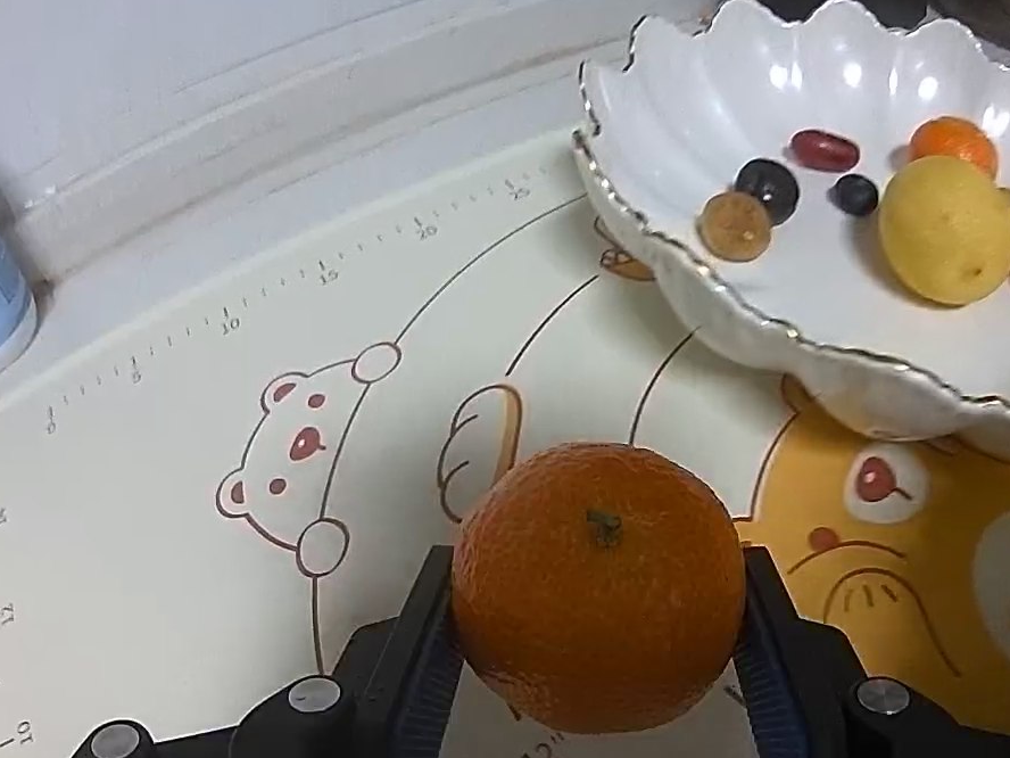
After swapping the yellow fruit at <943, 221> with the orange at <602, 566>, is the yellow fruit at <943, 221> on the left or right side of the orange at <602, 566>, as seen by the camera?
left

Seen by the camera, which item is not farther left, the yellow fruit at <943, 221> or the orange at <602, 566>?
the yellow fruit

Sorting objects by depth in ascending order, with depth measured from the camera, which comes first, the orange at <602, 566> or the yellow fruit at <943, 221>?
the orange

